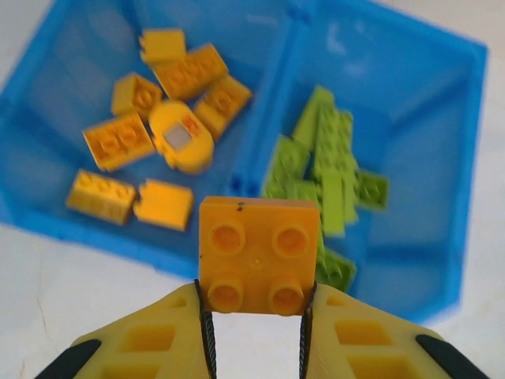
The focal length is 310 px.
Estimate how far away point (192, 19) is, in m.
0.289
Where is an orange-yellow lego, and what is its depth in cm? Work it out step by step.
Position in the image: (119, 141)
Edge pixels: (92, 153), (145, 130)
Size in pixels = sqrt((145 - 92)**2 + (153 - 130)**2) = 58 px
True size ~ 4.7 cm
Distance from the camera = focal length * true size / size in pixels = 310 * 4.7 / 58 = 25.1 cm
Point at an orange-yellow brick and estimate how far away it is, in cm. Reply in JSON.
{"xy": [259, 254], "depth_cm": 8.3}
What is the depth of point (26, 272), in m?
0.259
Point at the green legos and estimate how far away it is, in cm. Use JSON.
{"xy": [327, 158], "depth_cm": 27.6}
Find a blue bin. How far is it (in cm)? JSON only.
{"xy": [465, 158], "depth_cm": 22.0}
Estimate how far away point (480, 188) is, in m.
0.346
